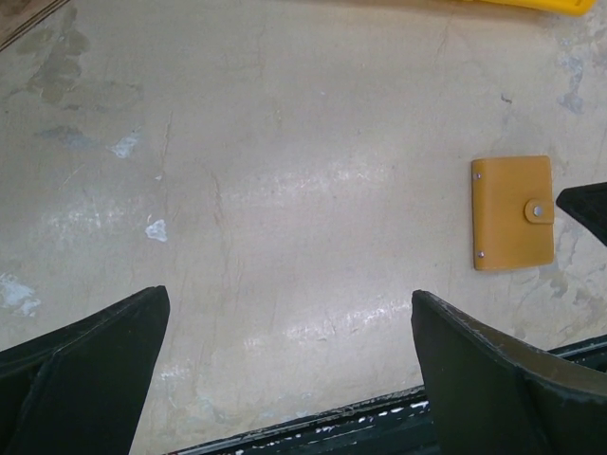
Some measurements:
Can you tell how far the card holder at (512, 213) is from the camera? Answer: approx. 37.5 cm
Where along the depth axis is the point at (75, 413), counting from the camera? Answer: approx. 8.9 cm
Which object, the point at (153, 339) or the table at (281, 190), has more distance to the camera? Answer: the table at (281, 190)
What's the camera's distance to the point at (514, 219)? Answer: approx. 37.6 cm
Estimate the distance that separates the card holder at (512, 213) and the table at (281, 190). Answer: approx. 21.7 cm
